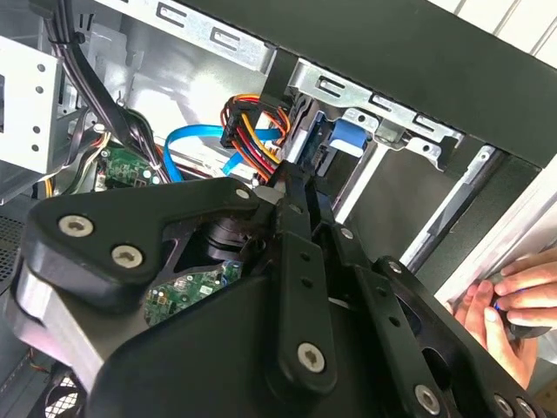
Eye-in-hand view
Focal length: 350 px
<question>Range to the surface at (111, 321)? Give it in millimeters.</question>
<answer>The depth is 65 millimeters.</answer>
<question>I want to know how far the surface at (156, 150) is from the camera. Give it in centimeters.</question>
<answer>26.4 centimeters.</answer>
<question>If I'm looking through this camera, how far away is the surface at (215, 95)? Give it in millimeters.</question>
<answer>312 millimeters, roughly.</answer>
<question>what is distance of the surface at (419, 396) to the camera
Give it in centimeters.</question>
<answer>It's roughly 6.4 centimeters from the lens.</answer>
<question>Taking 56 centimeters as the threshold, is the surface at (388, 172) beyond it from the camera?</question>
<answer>No.</answer>
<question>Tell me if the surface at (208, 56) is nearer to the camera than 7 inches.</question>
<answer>No.</answer>
